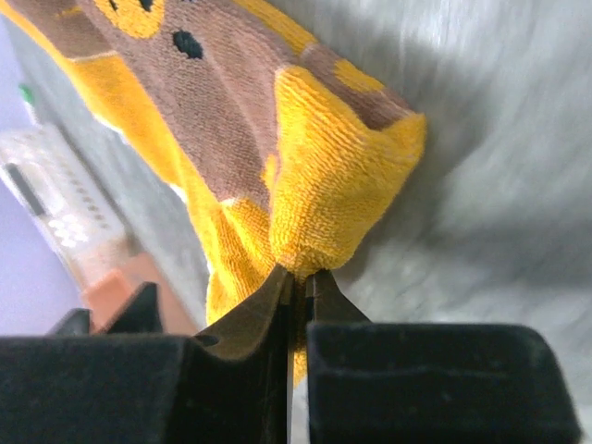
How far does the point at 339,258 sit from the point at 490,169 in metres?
0.051

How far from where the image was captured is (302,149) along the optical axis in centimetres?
11.2

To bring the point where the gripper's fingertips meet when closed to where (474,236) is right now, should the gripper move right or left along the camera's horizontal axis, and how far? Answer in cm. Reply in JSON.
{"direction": "right", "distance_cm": 4.7}

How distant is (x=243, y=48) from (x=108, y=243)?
1.542 feet

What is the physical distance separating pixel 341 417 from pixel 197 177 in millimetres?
182

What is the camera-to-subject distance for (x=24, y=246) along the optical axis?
0.789 m

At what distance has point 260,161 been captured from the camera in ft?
0.508

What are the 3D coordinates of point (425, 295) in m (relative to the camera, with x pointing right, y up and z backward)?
(0.046, -0.026, -0.139)

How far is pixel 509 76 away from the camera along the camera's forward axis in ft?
0.272

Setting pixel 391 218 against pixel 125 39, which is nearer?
pixel 391 218

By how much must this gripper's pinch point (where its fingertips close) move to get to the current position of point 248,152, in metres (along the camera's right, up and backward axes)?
(-0.022, 0.045, -0.008)

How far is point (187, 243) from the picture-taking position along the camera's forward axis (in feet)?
1.164

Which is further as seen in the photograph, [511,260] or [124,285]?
[124,285]

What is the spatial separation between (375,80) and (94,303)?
52.9 cm

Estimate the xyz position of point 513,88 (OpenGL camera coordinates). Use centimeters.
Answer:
(4.7, 2.9, -8.3)

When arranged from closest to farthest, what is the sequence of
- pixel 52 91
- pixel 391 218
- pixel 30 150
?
1. pixel 391 218
2. pixel 52 91
3. pixel 30 150

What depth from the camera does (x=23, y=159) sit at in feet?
1.768

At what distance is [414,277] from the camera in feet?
0.457

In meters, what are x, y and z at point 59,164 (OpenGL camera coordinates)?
(-0.316, 0.077, -0.555)

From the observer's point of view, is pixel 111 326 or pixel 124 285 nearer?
pixel 111 326

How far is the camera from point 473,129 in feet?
0.314

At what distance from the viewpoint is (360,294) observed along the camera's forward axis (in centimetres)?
17.3

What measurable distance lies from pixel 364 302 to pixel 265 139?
82 millimetres

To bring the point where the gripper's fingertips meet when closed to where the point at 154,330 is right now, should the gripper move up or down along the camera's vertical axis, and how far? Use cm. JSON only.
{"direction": "down", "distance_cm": 8.0}

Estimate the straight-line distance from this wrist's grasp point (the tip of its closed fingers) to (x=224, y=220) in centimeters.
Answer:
5.1

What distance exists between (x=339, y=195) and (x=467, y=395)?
8.4 centimetres

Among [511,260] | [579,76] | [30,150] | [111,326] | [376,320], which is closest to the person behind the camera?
[579,76]
